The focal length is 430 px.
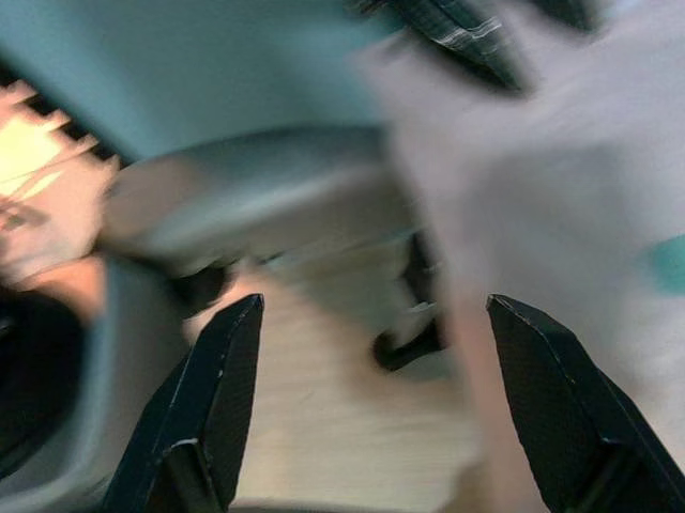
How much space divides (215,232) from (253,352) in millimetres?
189

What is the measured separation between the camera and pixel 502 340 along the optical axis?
10.7 cm

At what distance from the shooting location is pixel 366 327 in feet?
2.72

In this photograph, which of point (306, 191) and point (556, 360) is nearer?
point (556, 360)

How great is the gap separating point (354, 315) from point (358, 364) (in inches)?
3.62

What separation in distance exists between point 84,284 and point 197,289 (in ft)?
0.28

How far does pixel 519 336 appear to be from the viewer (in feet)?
0.32

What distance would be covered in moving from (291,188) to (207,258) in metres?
0.08

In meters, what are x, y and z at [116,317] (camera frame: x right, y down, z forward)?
(-0.117, 0.034, 0.227)

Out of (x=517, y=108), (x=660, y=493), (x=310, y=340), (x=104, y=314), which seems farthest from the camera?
(x=310, y=340)

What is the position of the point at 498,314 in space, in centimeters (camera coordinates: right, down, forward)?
(3.9, 1.6, 10.9)

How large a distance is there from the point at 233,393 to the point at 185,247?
0.704 ft

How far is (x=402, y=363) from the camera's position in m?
0.80

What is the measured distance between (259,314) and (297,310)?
0.77m

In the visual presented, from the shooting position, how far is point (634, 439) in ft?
0.22

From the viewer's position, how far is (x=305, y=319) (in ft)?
2.83

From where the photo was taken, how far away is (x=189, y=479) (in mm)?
69

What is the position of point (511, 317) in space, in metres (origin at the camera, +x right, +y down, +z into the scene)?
(0.040, 0.015, 0.101)

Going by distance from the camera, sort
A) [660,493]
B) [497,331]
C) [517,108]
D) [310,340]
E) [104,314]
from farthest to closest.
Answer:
1. [310,340]
2. [104,314]
3. [517,108]
4. [497,331]
5. [660,493]

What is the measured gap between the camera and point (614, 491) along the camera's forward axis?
2.74 inches

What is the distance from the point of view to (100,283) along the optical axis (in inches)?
8.99

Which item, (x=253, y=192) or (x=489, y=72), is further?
(x=253, y=192)

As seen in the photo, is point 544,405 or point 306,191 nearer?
point 544,405
